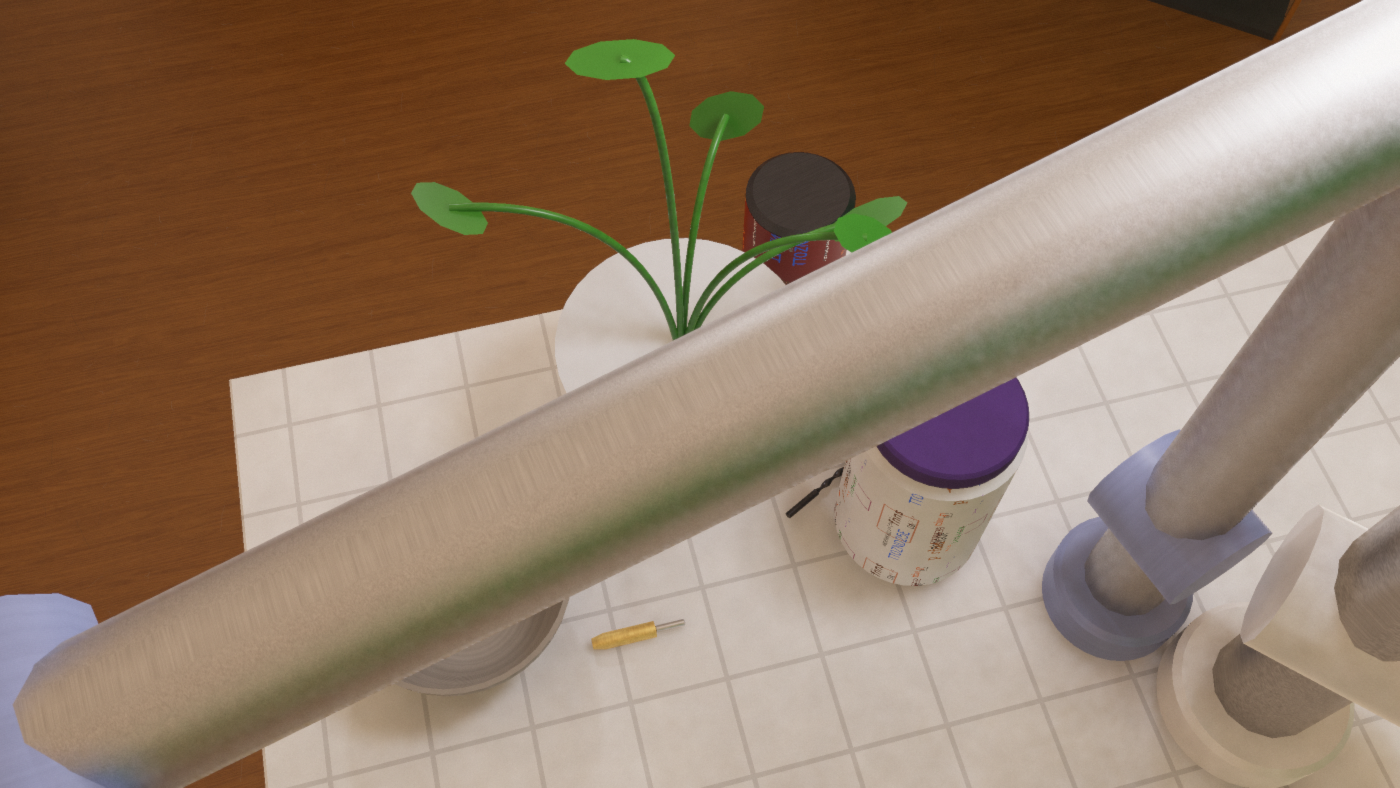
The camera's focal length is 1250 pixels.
Q: What depth would a depth sensor at the camera report for the surface at (x=300, y=409) (m)?
A: Approx. 0.811 m.
Q: Tell me by how much the surface at (x=1136, y=543) is farther from the camera than the surface at (x=659, y=141). Use m.
A: Approx. 0.091 m.
Q: How far does the camera sit from the plug located at (x=632, y=634) (m)?
A: Approx. 0.731 m.
Q: i need the depth for the jar located at (x=932, y=488)
Use m.
A: Approx. 0.639 m.
